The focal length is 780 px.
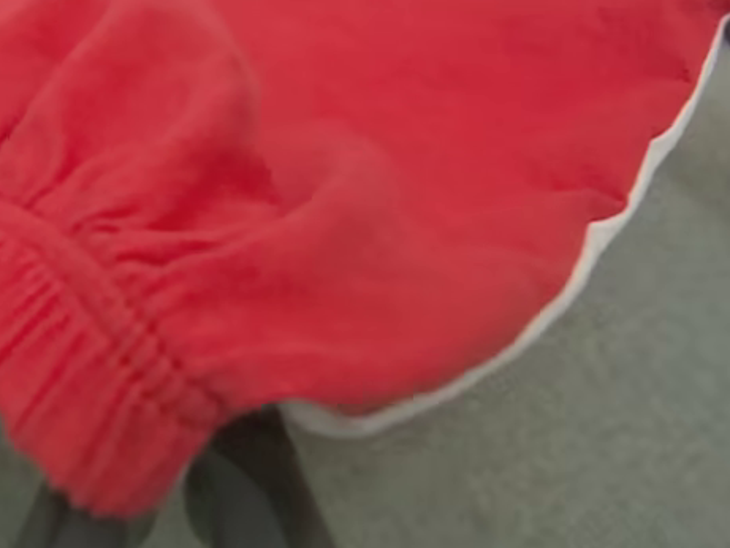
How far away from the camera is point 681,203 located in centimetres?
27.6

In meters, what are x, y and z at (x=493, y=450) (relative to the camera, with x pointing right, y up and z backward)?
(0.027, -0.038, -0.183)

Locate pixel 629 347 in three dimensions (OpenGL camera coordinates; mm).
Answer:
(66, -19, -223)

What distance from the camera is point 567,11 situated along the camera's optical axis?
0.246m

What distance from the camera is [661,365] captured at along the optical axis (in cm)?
22.5

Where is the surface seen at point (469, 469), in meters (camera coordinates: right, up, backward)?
(0.021, -0.041, -0.177)

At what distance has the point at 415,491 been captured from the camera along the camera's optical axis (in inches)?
6.59

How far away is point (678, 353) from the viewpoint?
0.230 metres

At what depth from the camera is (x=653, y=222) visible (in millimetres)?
262

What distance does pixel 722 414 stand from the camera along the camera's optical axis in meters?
0.223

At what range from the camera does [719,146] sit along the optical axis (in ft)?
1.028

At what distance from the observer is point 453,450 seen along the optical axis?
178mm
